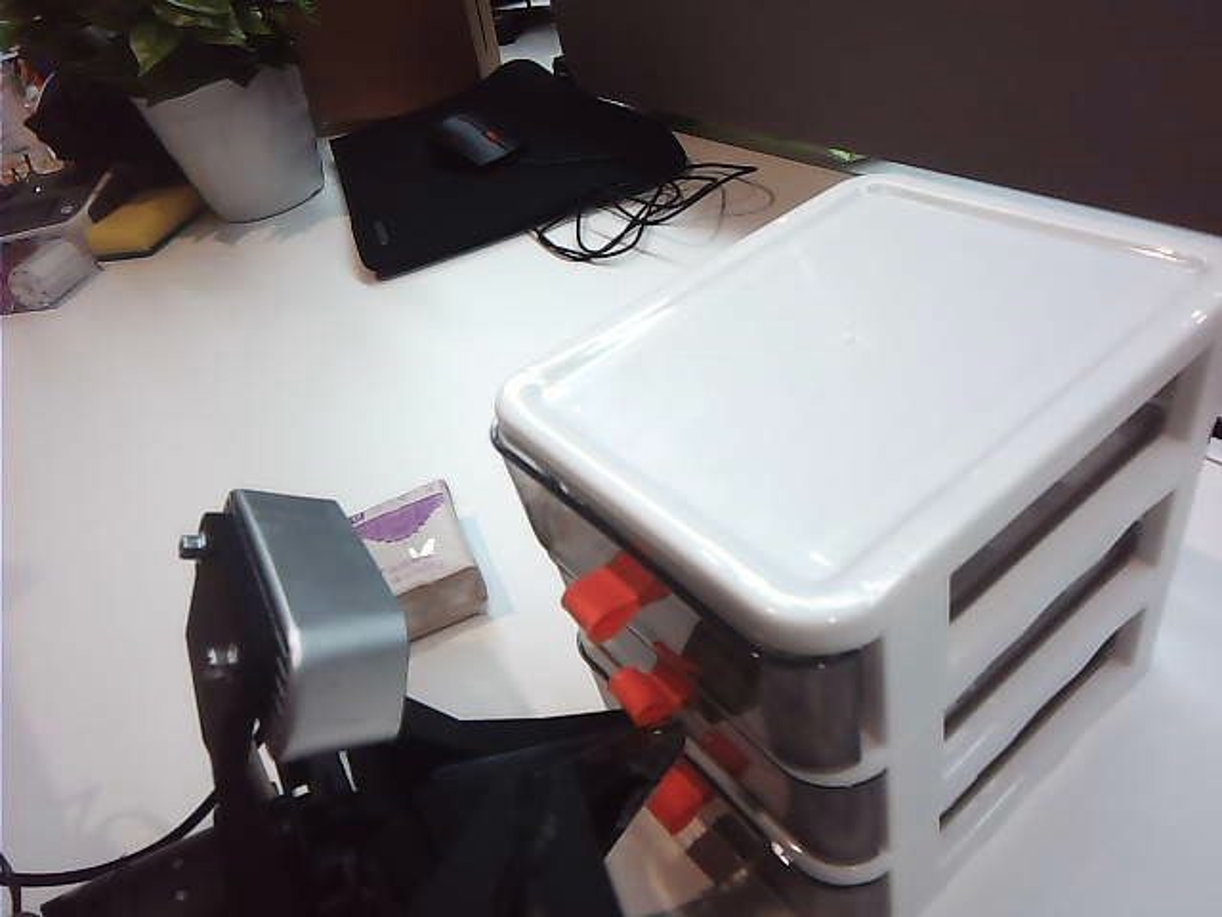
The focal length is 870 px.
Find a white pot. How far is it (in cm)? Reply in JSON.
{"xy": [243, 144], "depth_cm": 81.3}
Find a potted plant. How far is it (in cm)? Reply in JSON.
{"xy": [205, 67], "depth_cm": 74.2}
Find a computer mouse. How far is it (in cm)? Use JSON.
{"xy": [464, 134], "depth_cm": 79.6}
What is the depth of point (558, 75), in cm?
94.5
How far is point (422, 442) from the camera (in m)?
0.518
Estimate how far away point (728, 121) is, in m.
0.745
